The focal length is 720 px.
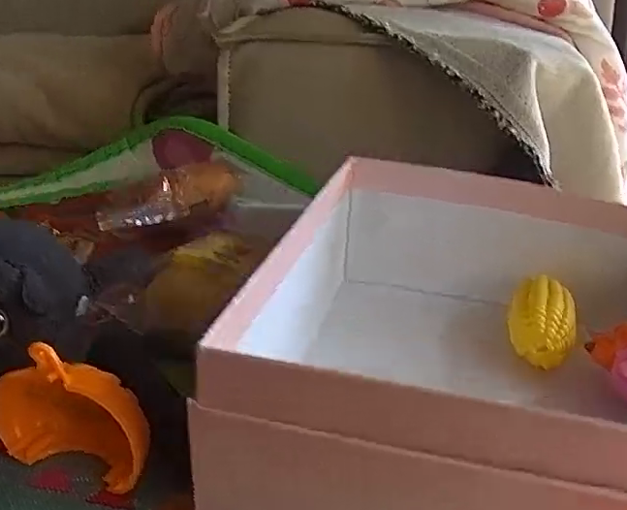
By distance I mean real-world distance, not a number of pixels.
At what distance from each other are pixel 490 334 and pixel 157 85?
465mm

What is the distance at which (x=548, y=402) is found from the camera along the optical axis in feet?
0.935

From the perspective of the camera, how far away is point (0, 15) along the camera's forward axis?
1.085 metres

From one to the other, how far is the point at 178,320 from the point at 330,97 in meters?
0.226

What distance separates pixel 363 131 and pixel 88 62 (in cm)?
39.8

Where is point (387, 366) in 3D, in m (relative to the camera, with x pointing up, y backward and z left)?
(-0.047, -0.301, -0.031)

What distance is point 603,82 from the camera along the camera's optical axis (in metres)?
0.509

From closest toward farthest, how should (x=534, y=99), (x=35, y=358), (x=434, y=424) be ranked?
(x=434, y=424), (x=35, y=358), (x=534, y=99)

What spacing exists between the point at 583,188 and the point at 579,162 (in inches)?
0.68

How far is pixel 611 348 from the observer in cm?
27.8

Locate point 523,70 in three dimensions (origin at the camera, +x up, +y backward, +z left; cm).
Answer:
(11.1, -40.2, -12.1)

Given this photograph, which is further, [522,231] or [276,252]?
[522,231]

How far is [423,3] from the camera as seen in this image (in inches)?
20.15

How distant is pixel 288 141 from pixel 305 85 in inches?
1.58

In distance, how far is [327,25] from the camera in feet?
1.535

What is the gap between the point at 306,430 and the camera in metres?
0.178

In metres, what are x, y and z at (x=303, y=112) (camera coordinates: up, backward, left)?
(0.094, -0.471, 0.006)

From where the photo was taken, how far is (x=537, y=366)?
303 mm

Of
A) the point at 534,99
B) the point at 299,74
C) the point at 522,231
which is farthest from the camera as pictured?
the point at 299,74

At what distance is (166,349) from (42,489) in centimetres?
8.2

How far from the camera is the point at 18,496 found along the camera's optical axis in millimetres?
220

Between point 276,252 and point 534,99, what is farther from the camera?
point 534,99

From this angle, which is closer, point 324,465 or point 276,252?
point 324,465
